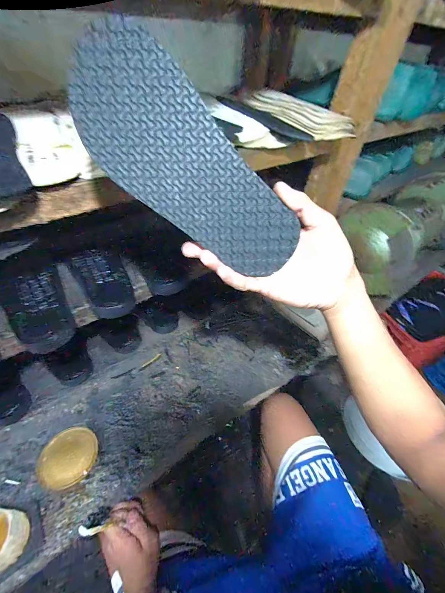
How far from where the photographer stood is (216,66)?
641 mm

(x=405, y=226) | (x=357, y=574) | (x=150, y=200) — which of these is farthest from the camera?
(x=405, y=226)

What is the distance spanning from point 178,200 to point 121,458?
485 mm

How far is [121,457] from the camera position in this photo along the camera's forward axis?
492 millimetres

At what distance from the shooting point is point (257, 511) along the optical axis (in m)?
0.507

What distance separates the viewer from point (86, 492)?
44.7cm

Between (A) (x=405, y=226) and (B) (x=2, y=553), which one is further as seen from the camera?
(A) (x=405, y=226)

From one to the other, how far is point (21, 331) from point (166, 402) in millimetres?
302

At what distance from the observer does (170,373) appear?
0.607 m

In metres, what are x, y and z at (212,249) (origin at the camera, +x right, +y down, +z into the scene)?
(-0.009, -0.045, 0.255)

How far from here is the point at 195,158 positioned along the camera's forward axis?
0.232 metres

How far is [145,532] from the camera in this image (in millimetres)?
421

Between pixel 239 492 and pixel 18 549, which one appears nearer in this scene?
pixel 18 549

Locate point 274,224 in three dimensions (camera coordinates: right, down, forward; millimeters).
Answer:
(50, -69, 254)

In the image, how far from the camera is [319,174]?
0.618 meters

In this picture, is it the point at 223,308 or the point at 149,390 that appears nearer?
the point at 149,390

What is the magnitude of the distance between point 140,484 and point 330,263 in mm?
495

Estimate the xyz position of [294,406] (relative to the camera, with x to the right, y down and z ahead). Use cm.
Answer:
(18.7, 28.8, 69.0)

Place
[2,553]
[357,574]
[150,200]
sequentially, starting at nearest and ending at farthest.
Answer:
[150,200] → [2,553] → [357,574]

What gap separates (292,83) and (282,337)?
68.6 centimetres

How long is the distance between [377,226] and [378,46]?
35.0 centimetres

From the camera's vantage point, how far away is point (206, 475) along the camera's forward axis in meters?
0.518

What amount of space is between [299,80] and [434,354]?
3.807ft
